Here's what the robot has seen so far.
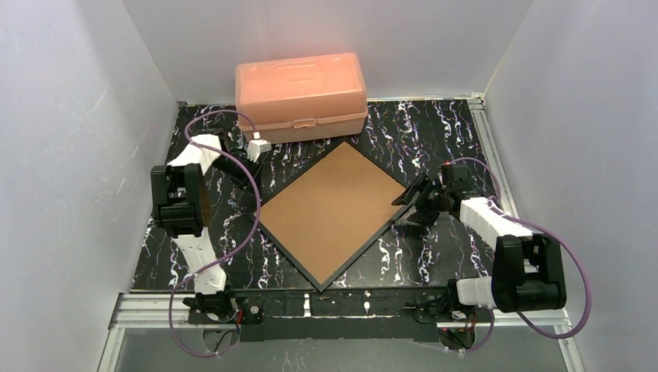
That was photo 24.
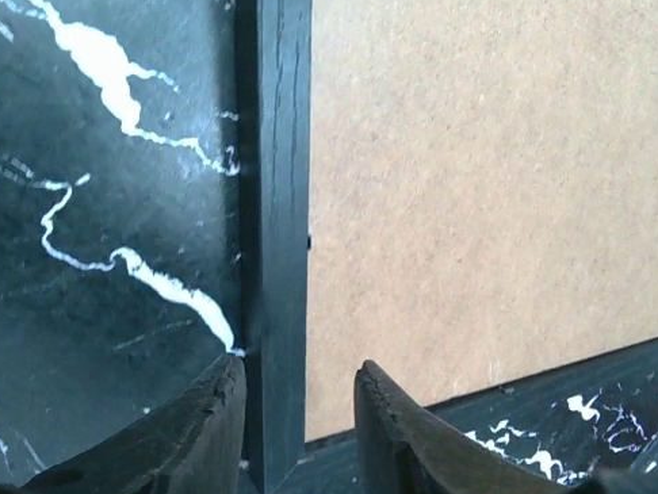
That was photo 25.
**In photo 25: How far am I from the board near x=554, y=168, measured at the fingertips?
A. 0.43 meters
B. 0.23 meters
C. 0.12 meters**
C

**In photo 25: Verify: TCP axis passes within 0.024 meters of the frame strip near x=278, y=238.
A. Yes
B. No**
A

